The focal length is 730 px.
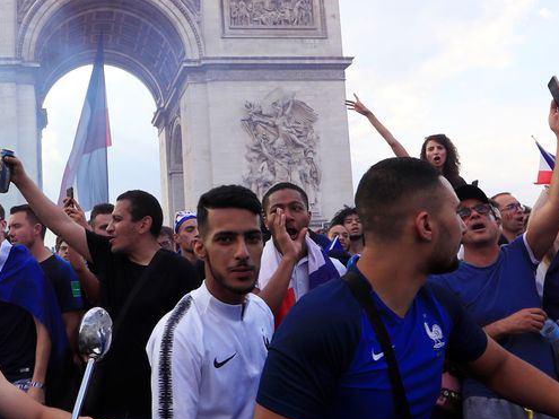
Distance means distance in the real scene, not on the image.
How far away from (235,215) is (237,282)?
249mm

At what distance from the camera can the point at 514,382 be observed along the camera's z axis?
220cm

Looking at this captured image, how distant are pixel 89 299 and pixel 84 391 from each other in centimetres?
352

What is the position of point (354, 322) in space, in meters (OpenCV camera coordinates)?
(0.17, 0.27, 1.80)

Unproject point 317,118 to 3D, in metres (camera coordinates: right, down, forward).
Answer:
(0.89, -2.31, 19.39)

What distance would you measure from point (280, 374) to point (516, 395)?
82cm

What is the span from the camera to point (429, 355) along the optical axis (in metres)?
1.94

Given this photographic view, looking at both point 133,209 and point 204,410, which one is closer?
point 204,410

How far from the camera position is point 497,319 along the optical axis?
360 cm

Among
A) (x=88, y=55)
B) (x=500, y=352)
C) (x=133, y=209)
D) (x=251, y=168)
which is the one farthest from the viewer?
(x=88, y=55)

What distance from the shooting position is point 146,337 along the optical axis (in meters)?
3.59

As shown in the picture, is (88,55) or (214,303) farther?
(88,55)

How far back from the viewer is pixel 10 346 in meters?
4.19

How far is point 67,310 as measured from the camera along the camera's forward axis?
4.83 metres

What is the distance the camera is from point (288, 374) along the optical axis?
173cm

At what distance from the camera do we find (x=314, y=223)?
1813 centimetres

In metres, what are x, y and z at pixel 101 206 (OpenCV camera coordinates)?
(-1.82, -0.04, 7.28)

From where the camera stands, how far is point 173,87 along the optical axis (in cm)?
2131

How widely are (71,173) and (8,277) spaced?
644 cm

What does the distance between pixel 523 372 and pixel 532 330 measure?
4.17 feet

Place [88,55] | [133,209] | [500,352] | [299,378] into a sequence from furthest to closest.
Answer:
[88,55]
[133,209]
[500,352]
[299,378]

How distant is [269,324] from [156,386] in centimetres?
55

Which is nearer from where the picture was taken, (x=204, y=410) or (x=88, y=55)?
(x=204, y=410)
